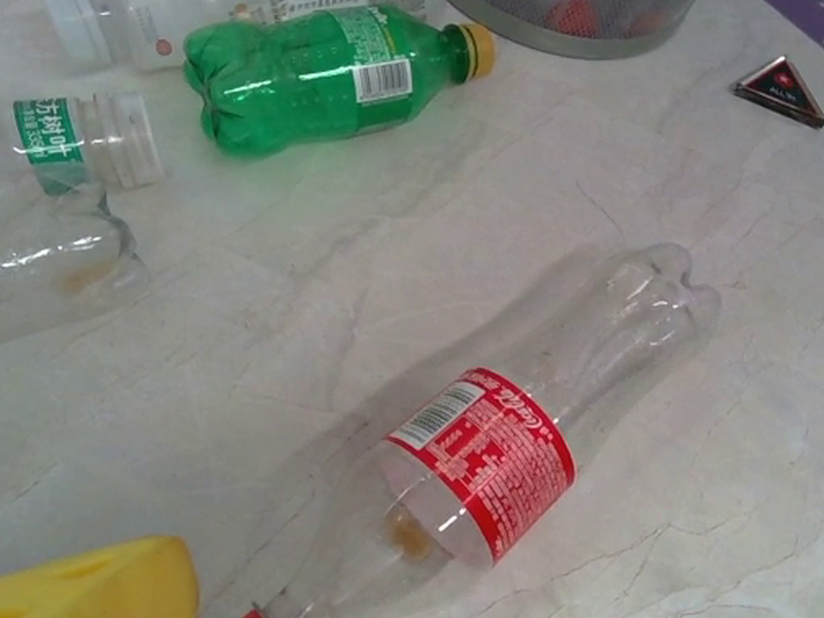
**Question:** Is the red label located at 483,434 farther from the camera than the yellow cap located at 479,40? Answer farther if so, closer if not.
**Answer:** closer

**Question:** which direction does the yellow cap located at 479,40 need to be dragged to reach the green label located at 51,146, right or left?
**Answer:** left

**Question:** Which vertical image direction gets the gripper out of the way of the green label located at 51,146?
**Answer:** down

